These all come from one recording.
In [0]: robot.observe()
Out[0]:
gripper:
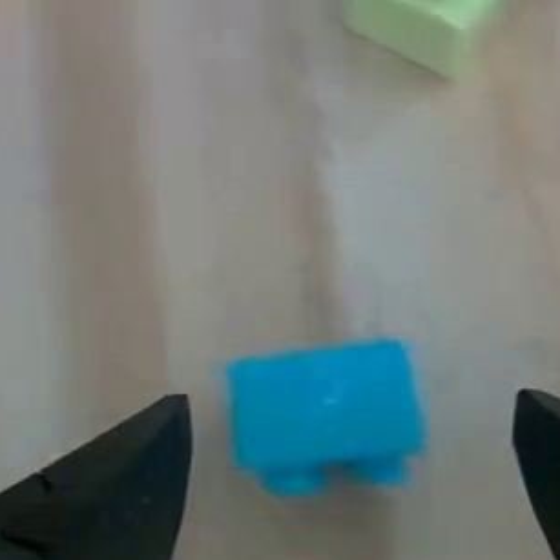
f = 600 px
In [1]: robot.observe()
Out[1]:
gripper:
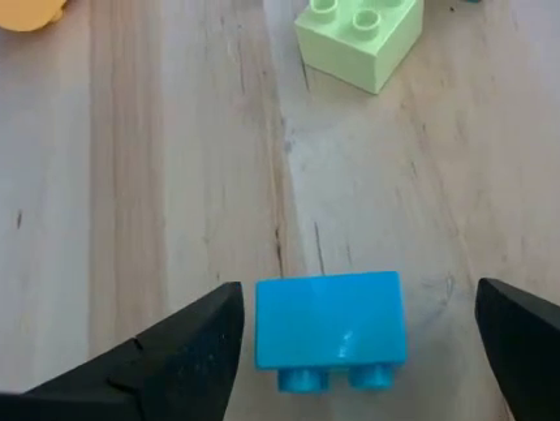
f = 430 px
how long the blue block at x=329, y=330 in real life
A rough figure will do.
Approximately 0.03 m.

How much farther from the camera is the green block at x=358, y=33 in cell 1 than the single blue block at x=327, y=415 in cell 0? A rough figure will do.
0.03 m.

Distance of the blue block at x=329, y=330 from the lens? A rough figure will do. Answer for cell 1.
Approximately 0.09 m.

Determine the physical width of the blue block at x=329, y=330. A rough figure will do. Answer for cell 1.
Approximately 0.02 m.

